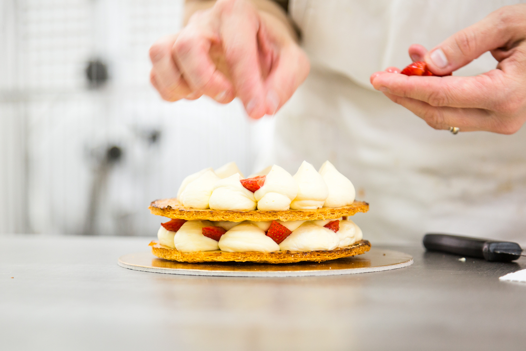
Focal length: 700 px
Of the top pastry layer at (x=253, y=216) and the round cake board, the object with the longer maximum extent is the round cake board.
The estimate for the length of the millefeuille cake is 15.5 centimetres.
The distance of the millefeuille cake at (x=261, y=216) from the top pastry layer at (x=253, y=216) is about 0.6 centimetres.
The scene depth at the millefeuille cake is 48.5 centimetres.
